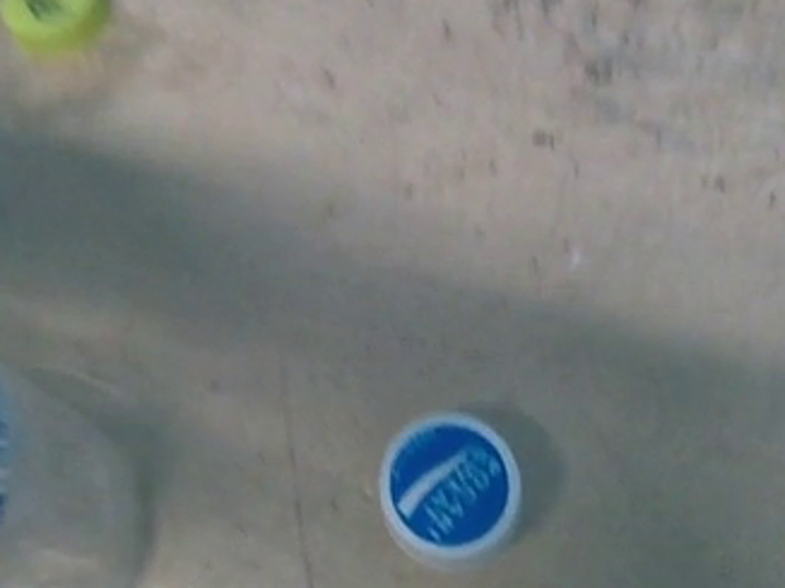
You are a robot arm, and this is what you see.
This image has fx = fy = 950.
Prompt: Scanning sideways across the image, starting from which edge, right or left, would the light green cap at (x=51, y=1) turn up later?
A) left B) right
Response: B

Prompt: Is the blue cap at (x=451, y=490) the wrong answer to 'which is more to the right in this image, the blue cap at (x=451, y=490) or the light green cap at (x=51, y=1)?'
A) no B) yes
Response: A

